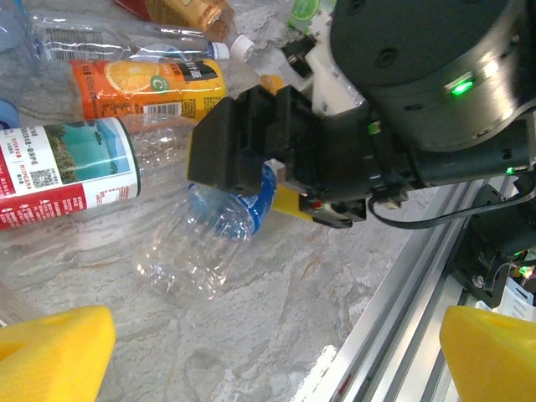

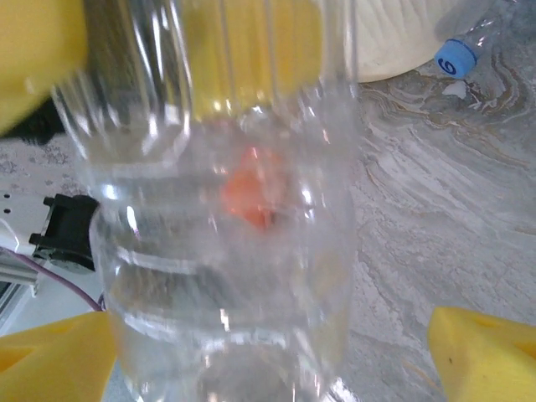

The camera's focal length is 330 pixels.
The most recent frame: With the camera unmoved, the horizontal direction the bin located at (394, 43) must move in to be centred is left.
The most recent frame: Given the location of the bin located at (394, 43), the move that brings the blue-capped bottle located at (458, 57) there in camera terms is 4.0 centimeters to the left, 3.0 centimeters up and 3.8 centimeters forward.
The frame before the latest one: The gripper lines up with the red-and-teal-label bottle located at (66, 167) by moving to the left.
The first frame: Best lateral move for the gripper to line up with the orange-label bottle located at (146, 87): left.
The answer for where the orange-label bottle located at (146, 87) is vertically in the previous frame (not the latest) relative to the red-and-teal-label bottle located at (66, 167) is up.
